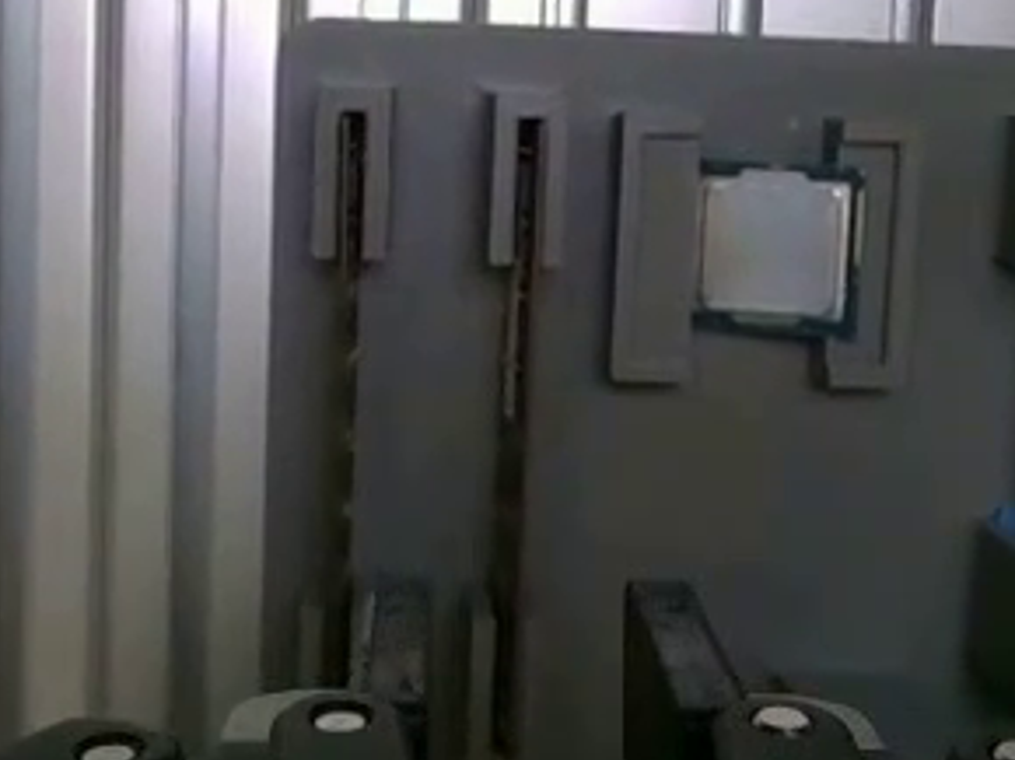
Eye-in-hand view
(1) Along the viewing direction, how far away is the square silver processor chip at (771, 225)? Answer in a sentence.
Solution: The square silver processor chip at (771, 225) lies at roughly 0.295 metres from the camera.
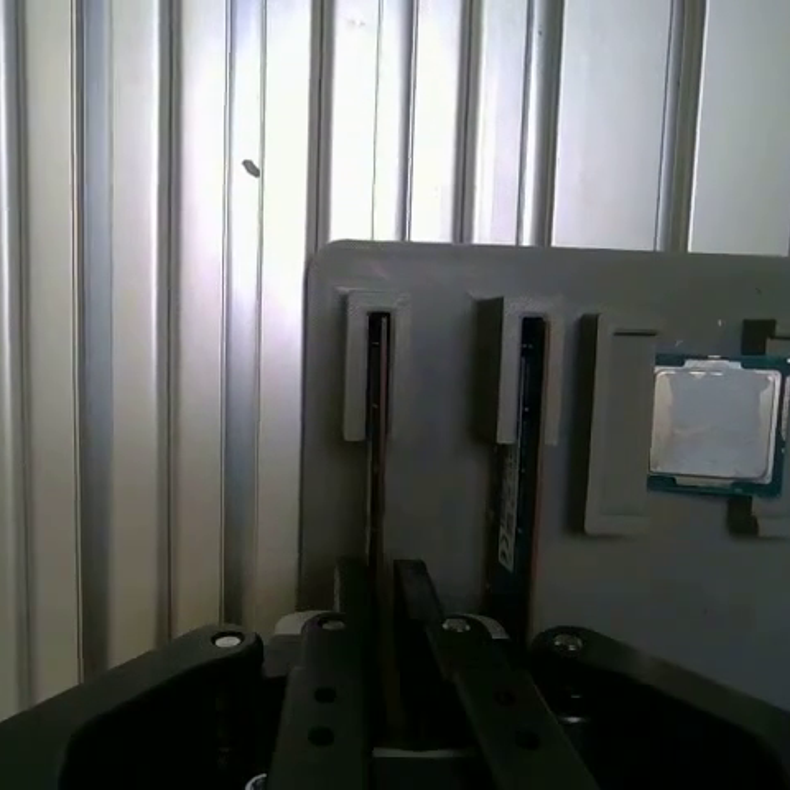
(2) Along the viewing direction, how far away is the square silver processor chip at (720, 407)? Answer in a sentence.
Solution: The square silver processor chip at (720, 407) lies at roughly 0.168 metres from the camera.
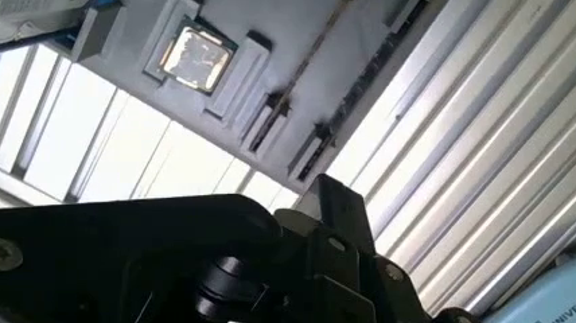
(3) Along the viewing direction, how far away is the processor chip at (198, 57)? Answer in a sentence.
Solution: The processor chip at (198, 57) lies at roughly 0.318 metres from the camera.
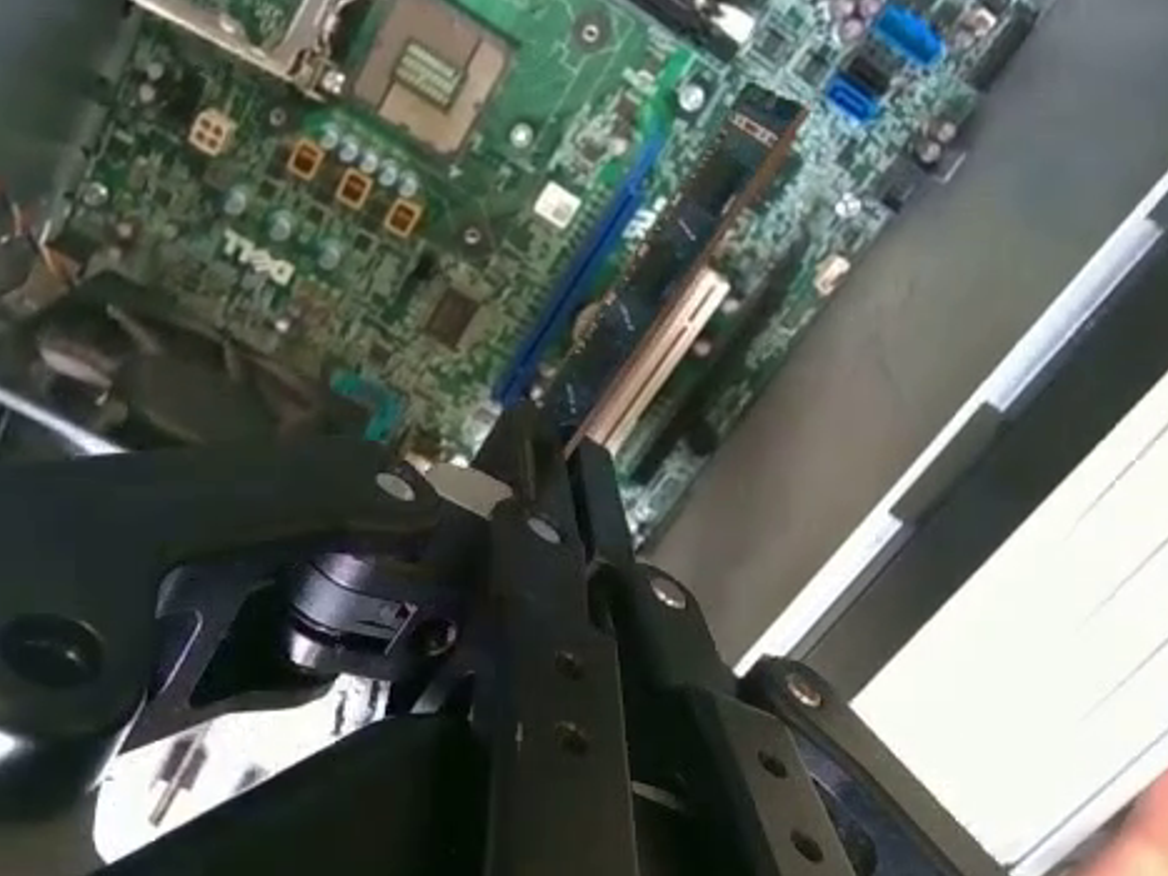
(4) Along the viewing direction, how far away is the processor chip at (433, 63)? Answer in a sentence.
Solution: The processor chip at (433, 63) lies at roughly 0.322 metres from the camera.
